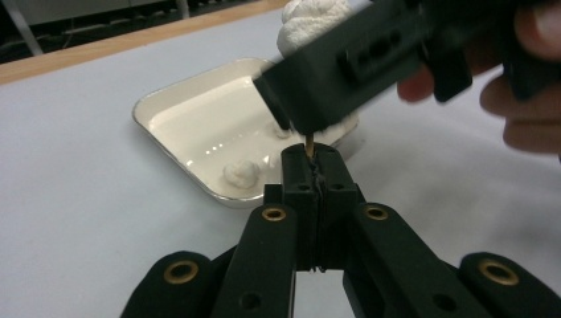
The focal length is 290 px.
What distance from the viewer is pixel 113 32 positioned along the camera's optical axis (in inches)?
68.87

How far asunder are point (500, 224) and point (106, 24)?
2.21m

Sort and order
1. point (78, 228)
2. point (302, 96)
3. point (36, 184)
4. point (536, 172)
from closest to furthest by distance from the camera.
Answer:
point (302, 96) → point (78, 228) → point (36, 184) → point (536, 172)

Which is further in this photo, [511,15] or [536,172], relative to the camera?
[536,172]

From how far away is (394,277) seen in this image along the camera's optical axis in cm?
5.2

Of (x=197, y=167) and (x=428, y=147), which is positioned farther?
(x=428, y=147)

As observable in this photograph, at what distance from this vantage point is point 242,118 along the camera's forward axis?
0.26m

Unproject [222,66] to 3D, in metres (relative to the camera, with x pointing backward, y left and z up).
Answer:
(-0.293, 0.059, 0.094)

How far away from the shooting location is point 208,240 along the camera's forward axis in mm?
179

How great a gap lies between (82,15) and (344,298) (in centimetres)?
181.4

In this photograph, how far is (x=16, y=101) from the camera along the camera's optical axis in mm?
268

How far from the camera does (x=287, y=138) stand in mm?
247

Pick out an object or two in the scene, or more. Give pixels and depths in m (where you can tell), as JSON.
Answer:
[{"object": "marshmallow", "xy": [311, 20]}, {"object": "tray", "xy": [166, 106], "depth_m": 0.262}]

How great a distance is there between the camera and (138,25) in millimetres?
1849

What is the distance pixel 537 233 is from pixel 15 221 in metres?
0.34

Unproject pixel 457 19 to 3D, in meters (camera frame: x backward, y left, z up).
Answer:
(-0.094, -0.059, 0.046)

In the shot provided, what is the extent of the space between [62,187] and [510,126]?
270 mm

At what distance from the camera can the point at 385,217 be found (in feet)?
0.23
